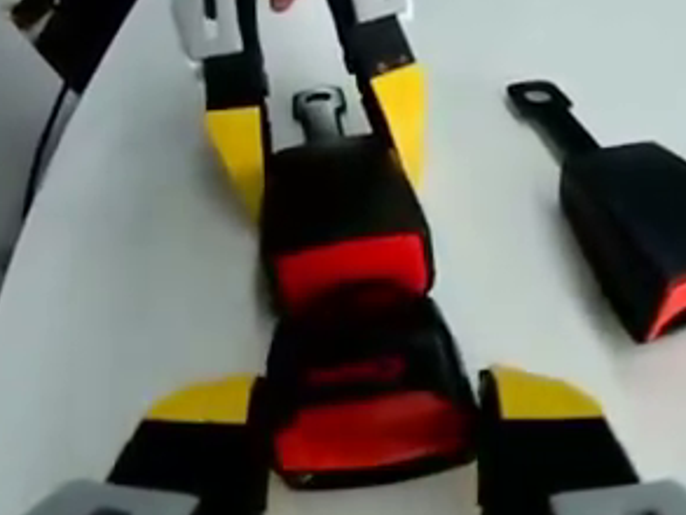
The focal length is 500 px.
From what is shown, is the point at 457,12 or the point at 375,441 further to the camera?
the point at 457,12

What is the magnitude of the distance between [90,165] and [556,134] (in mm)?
239

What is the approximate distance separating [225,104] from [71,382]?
116mm

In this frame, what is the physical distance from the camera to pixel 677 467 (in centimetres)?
10.3

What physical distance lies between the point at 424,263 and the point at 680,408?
89 millimetres

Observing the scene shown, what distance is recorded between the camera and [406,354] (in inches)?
4.56

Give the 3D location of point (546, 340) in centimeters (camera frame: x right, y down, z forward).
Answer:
(6.1, 2.7, 14.0)

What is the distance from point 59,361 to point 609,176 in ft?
0.662

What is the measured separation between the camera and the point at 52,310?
17.5cm

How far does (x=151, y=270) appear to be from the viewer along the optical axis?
0.606ft

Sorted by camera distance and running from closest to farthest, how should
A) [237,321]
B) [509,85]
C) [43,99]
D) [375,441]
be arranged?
[375,441] → [237,321] → [509,85] → [43,99]

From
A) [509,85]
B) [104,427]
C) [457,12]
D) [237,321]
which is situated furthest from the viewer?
[457,12]

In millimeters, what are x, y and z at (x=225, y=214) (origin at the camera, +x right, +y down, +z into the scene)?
(-49, -17, 202)

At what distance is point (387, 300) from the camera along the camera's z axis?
0.134 metres

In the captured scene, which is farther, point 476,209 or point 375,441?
point 476,209

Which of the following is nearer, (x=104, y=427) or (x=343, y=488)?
(x=343, y=488)

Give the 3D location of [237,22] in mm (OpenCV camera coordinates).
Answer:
(-40, -87, 167)

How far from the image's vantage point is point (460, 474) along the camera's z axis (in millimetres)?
118

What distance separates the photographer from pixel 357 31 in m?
0.174

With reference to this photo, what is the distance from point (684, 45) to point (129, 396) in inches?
14.49

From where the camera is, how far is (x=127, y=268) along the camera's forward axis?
0.613 feet

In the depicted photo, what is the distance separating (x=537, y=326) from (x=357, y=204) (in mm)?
67

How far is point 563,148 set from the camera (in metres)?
0.192
